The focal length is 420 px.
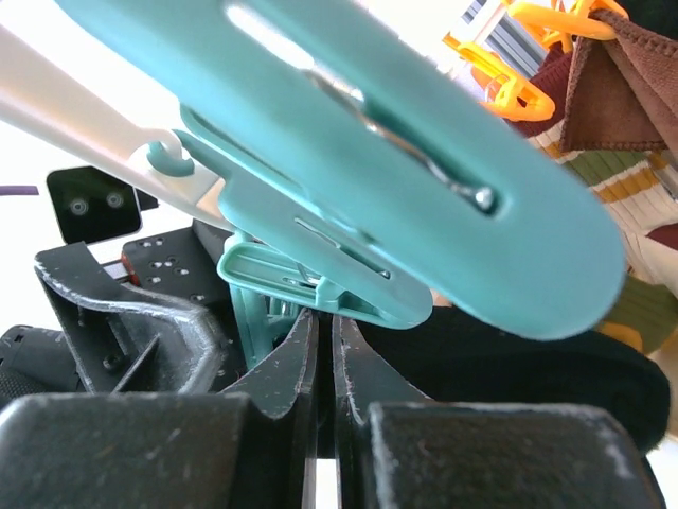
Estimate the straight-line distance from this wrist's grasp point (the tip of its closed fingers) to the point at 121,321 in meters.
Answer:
0.089

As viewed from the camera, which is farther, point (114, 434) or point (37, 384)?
point (37, 384)

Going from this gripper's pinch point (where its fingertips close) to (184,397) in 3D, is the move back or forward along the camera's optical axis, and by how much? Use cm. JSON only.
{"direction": "back", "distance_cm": 11.5}

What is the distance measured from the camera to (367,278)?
11.1cm

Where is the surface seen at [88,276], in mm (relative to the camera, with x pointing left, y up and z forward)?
(106, -8, 175)

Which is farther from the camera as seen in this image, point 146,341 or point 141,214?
point 141,214

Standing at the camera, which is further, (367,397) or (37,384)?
(37,384)

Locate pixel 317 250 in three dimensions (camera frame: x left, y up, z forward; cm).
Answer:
(0.6, 0.2, 10.6)

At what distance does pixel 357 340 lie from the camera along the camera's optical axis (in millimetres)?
107

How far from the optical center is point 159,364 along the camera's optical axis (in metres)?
0.148

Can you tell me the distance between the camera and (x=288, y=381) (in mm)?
82

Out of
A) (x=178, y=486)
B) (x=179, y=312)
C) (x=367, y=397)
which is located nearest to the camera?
(x=178, y=486)

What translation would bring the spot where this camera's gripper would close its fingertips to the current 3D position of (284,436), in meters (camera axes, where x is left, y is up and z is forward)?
(0.002, 0.001, -0.104)

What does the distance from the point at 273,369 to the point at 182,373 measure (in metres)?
0.061

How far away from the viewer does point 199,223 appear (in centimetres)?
22.8

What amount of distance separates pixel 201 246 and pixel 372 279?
0.146m

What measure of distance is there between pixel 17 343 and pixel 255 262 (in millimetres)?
184

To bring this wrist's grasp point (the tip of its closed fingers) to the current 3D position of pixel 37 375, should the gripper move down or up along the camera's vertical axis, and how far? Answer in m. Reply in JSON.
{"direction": "down", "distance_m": 0.044}

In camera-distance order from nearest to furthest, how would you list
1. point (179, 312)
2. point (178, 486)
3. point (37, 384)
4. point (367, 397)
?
1. point (178, 486)
2. point (367, 397)
3. point (179, 312)
4. point (37, 384)

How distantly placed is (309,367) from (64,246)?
0.158 m

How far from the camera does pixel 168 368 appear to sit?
5.58 inches

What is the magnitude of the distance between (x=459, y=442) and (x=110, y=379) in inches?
6.70

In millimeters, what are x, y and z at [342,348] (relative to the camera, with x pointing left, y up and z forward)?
(-1, -22, 101)

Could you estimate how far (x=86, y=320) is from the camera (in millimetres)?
174

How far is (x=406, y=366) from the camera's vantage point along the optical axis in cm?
18.3

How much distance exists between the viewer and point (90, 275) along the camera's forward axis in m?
0.175
